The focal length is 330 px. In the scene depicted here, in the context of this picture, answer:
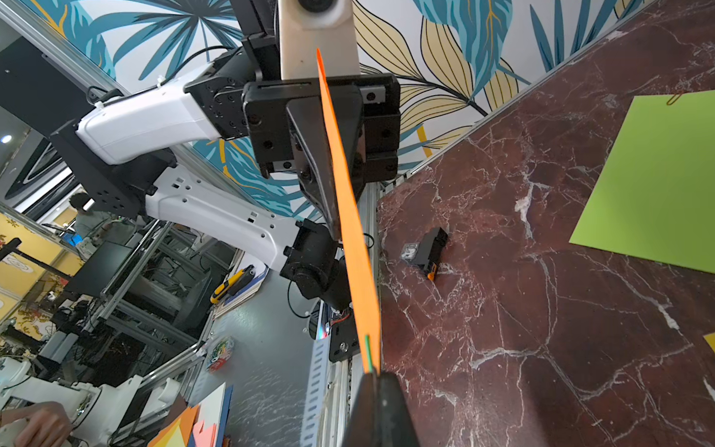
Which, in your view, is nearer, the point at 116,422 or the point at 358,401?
the point at 358,401

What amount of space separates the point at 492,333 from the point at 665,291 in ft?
0.530

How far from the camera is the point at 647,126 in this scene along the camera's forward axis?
0.368m

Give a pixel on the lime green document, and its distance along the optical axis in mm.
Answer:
(699, 185), 300 mm

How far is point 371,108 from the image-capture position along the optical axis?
22.4 cm

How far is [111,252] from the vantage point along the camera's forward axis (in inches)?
84.28

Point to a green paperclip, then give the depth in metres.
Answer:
(368, 353), 0.091 metres

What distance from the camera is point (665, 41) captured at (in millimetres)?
417

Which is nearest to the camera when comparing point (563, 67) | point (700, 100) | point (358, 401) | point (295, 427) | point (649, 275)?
point (358, 401)

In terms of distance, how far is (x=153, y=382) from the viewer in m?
0.915

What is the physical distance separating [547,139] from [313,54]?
413mm

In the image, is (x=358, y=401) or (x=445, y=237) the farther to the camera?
(x=445, y=237)

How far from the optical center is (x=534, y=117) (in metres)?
0.517

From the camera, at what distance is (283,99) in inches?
7.60

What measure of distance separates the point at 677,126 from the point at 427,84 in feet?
1.339

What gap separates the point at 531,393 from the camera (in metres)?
0.312

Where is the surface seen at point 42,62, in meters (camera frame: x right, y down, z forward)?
(-0.671, -0.323, 0.729)

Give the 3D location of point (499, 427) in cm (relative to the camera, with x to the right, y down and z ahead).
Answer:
(13.5, 17.7, 31.7)

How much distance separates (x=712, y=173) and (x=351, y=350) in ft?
1.497
